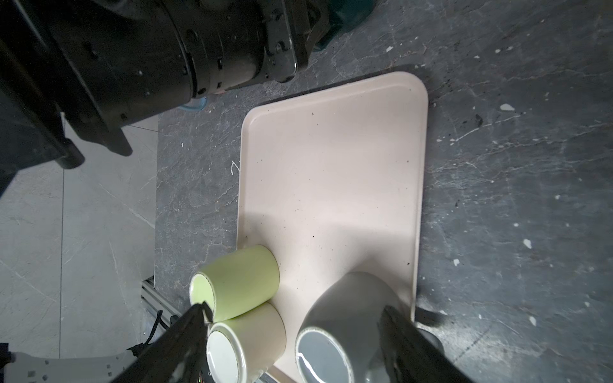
Point [245, 158] — depth?
I'd estimate 368 mm.

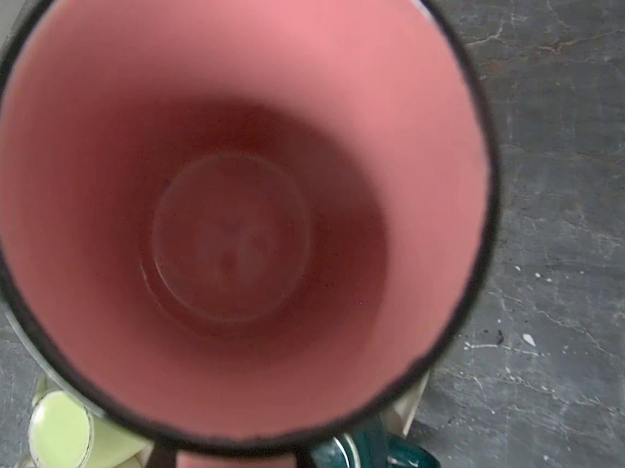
Point [390, 442] — depth?
I'd estimate 83 mm.

